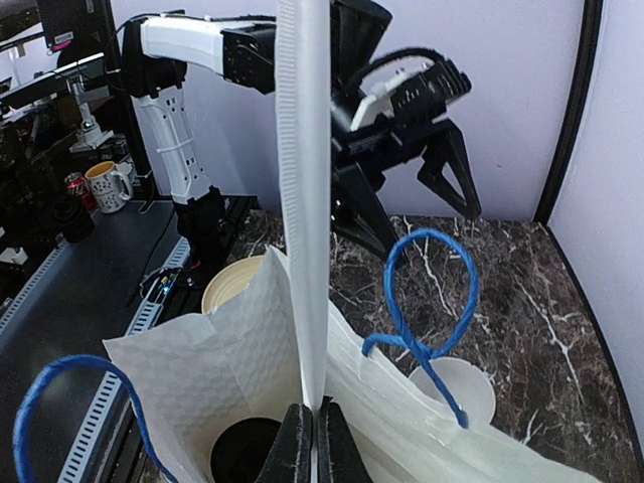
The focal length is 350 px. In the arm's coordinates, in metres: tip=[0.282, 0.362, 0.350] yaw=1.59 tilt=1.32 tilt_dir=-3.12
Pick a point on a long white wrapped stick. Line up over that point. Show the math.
Long white wrapped stick: at (304, 201)
Spot straight below the gripper: (314, 417)
Offset right in the image: about -0.001 m
Offset up in the image: about 0.022 m
Image right, in the arm's axes = (cos(yaw), sin(yaw)) = (cos(1.59), sin(1.59)) = (-0.019, 1.000)
Image up, in the arm's axes = (-sin(yaw), cos(yaw)) = (-1.000, -0.019)
Move = offset right * image right + offset up * image up = -0.001 * (-0.019, 1.000) + 0.022 * (-1.000, -0.019) = (-0.022, -0.001) m
New position = tip + move = (0.282, 0.362) + (-0.022, -0.001) = (0.260, 0.361) m
Distance to move = sqrt((-0.022)^2 + (-0.001)^2) = 0.022 m
Lined up before moving (within 0.02 m)? 0.022 >= 0.02, so no
